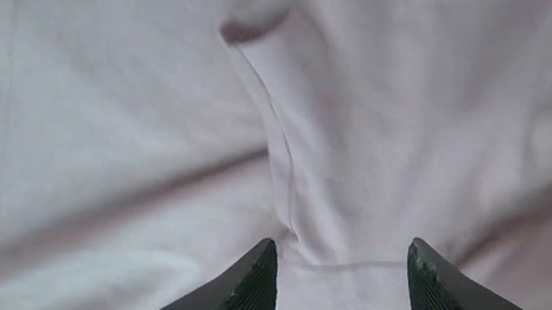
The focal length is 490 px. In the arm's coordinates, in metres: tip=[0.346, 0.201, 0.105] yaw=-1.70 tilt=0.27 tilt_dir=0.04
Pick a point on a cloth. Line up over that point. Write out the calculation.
Cloth: at (468, 78)
Going straight down, the gripper lands at: (352, 125)
Error right in the picture ≈ 0.049 m
Error up in the picture ≈ 0.022 m
Picture right, in the arm's axes = (cos(yaw), sin(yaw)) = (cos(-1.70), sin(-1.70)) = (-0.129, -0.992)
Picture up, in the arm's axes = (-sin(yaw), cos(yaw)) = (0.992, -0.129)
Move = error right × picture right + error up × picture up = 0.049 × (-0.129, -0.992) + 0.022 × (0.992, -0.129) = (0.016, -0.051) m
Target = tip + move = (0.346, 0.201) + (0.016, -0.051) = (0.362, 0.150) m
Distance to move = √(0.016² + (-0.051)²) = 0.053 m
Lined up before moving (within 0.02 m)? 0.053 ≥ 0.02, so no
